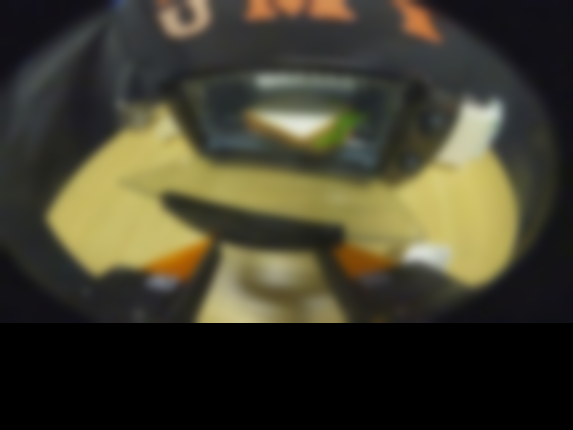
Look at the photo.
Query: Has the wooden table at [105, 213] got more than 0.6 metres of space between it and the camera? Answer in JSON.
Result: {"result": false}
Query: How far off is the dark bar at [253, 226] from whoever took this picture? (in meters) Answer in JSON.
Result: {"result_m": 0.109}
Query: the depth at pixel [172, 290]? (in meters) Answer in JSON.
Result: {"result_m": 0.056}
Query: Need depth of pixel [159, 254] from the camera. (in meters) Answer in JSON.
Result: {"result_m": 0.218}
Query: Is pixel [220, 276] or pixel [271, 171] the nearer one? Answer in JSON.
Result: {"result": "pixel [220, 276]"}
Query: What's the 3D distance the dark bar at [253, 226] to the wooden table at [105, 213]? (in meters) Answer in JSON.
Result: {"result_m": 0.414}
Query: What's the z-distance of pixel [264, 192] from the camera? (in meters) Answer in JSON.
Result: {"result_m": 0.297}
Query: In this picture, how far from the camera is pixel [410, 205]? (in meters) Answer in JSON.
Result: {"result_m": 0.257}
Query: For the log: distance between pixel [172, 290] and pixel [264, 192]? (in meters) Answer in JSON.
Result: {"result_m": 0.242}
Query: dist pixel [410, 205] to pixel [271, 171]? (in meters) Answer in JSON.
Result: {"result_m": 0.242}
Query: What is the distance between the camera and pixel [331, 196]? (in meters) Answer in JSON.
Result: {"result_m": 0.284}
